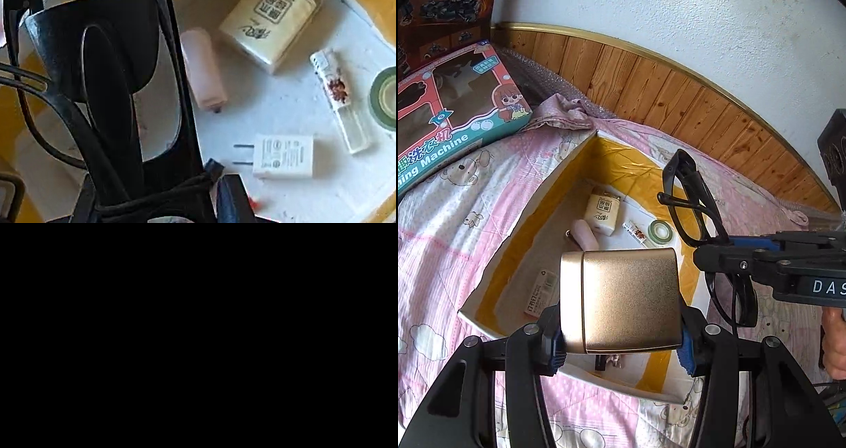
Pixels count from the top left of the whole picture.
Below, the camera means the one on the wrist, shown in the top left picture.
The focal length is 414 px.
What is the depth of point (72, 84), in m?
0.107
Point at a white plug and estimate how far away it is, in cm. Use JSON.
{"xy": [281, 156], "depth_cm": 27.0}
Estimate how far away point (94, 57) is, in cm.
10.4
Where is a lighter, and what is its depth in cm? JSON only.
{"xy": [341, 100], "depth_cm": 28.0}
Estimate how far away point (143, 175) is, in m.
0.113
